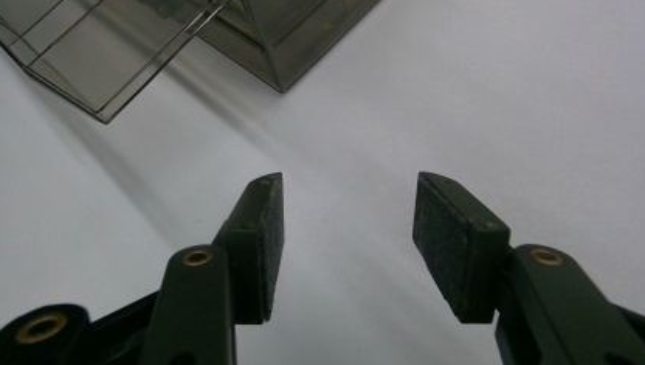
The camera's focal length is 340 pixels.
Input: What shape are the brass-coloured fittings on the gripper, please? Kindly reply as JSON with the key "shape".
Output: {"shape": "round"}
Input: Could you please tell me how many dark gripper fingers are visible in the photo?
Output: There are two dark gripper fingers visible.
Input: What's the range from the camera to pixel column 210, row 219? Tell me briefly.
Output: Looking through the camera, pixel column 210, row 219 is about 7.1 inches away.
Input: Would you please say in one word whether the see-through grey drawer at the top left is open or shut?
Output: Open
